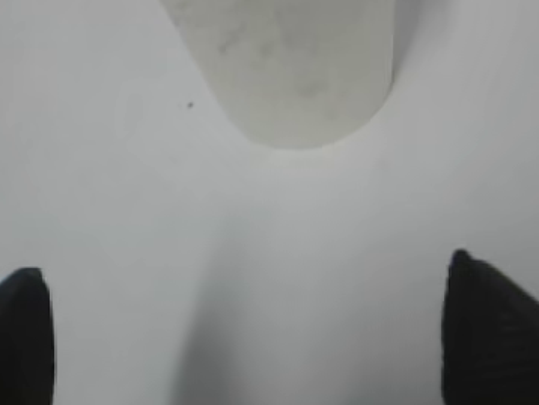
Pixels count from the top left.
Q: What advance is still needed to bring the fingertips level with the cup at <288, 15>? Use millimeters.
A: Around 58 mm to go.
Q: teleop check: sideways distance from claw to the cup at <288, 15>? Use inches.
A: Roughly 0.4 in right.
